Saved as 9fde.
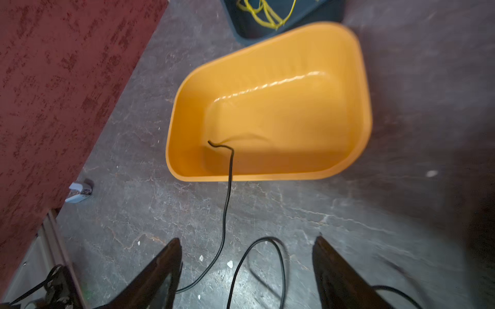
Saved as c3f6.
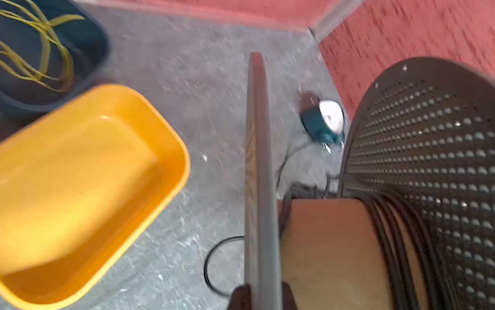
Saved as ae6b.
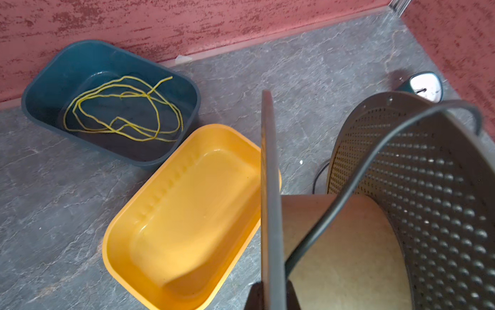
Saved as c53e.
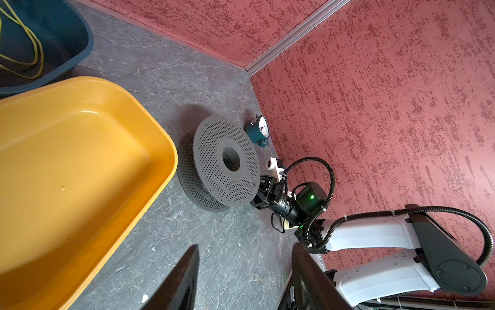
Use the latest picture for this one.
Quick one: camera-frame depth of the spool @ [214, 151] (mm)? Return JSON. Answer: {"answer_mm": 362}
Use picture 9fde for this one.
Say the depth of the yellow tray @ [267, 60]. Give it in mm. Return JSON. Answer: {"answer_mm": 240}
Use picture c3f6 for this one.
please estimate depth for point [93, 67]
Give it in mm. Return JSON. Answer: {"answer_mm": 503}
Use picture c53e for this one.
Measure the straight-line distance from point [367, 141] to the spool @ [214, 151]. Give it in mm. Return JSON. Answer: {"answer_mm": 571}
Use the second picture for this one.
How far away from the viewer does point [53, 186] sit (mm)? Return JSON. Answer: {"answer_mm": 439}
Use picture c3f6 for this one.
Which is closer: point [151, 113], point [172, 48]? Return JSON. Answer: {"answer": "point [151, 113]"}
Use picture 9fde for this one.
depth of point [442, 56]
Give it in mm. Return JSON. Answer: {"answer_mm": 188}
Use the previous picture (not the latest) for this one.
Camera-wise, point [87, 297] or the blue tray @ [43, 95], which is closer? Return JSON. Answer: {"answer": "point [87, 297]"}
